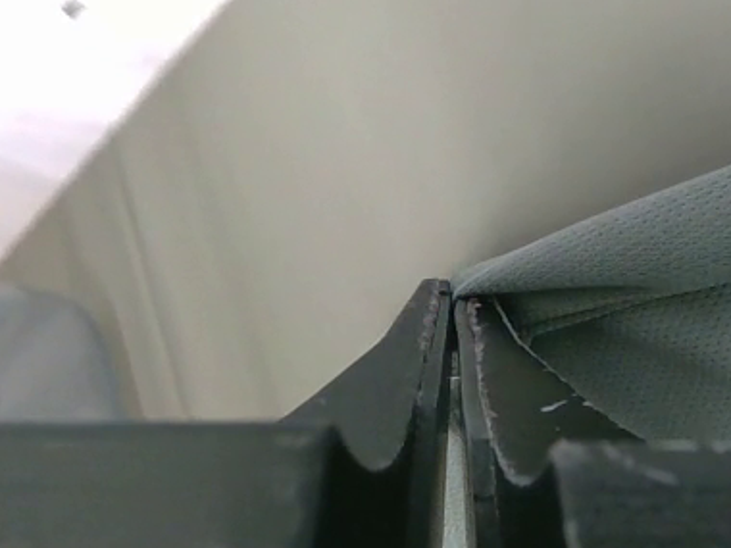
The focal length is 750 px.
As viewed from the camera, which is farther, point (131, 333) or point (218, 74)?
point (131, 333)

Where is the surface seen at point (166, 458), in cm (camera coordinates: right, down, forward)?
(-0.9, 0.8, 3.6)

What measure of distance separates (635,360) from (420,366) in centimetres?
5.0

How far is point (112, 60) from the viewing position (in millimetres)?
233

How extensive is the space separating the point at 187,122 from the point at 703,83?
6.24 inches

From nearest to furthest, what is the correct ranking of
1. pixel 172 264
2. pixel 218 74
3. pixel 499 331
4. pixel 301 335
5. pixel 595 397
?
1. pixel 499 331
2. pixel 595 397
3. pixel 301 335
4. pixel 218 74
5. pixel 172 264

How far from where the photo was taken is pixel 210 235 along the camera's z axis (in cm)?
22.6

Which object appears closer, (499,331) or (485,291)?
(499,331)

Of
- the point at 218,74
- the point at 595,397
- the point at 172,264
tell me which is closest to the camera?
the point at 595,397

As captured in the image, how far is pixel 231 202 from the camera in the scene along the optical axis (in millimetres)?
218

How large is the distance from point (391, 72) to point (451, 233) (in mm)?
41

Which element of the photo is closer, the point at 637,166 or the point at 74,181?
the point at 637,166

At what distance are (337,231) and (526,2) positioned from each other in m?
0.073

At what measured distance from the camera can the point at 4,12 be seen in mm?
202

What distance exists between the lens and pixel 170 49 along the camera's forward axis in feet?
0.767

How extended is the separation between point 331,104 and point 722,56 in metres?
0.097

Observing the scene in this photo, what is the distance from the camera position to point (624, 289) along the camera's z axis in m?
0.126

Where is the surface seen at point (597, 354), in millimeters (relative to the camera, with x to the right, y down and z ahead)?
(42, 15, 134)

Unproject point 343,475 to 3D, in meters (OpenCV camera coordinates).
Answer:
(-0.001, 0.011, 0.043)

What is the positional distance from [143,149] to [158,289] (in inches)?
1.82

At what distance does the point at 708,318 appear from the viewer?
0.390 ft

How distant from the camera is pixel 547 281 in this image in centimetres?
13.1

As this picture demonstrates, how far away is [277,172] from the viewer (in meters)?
0.203
